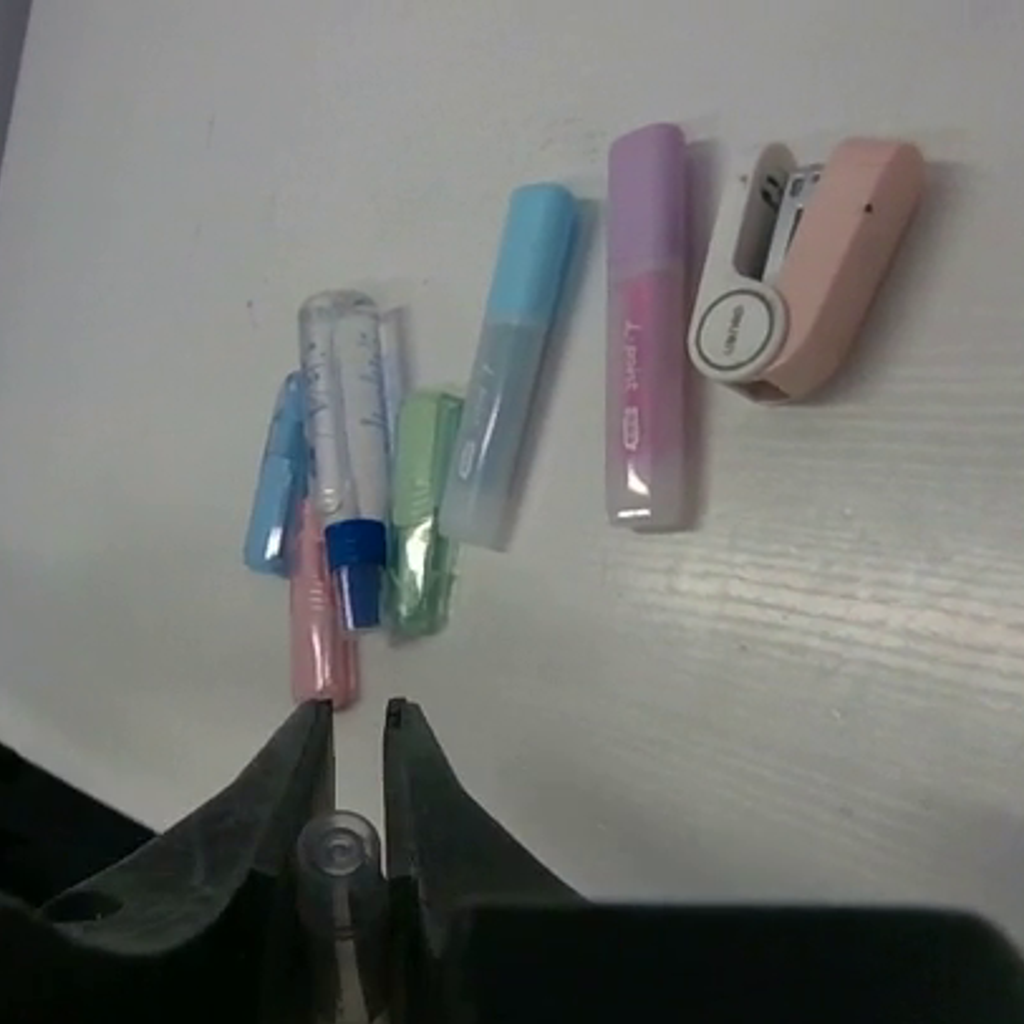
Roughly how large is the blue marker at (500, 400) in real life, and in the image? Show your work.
Physical size ≈ 11.6 cm
Edge pixels: (469, 540), (550, 184)
Size in the image = √((550 − 469)² + (540 − 184)²) = 365 px
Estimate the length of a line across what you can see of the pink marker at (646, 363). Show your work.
Physical size ≈ 11.7 cm
Edge pixels: (646, 127), (646, 528)
Size in the image = 528 − 127 = 401 px
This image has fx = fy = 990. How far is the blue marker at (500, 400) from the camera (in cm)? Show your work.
Distance from the camera = focal length × physical size ÷ size in the image = 990 × 11.6 ÷ 365 = 31.5 cm
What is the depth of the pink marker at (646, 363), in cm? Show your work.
Distance from the camera = focal length × physical size ÷ size in the image = 990 × 11.7 ÷ 401 = 28.9 cm
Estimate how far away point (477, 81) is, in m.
0.364
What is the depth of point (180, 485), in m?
0.485
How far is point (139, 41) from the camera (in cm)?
57.6
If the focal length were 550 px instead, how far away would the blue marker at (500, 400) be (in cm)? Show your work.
Distance from the camera = focal length × physical size ÷ size in the image = 550 × 11.6 ÷ 365 = 17.5 cm
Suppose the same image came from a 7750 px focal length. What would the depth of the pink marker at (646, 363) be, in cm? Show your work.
Distance from the camera = focal length × physical size ÷ size in the image = 7750 × 11.7 ÷ 401 = 226.1 cm
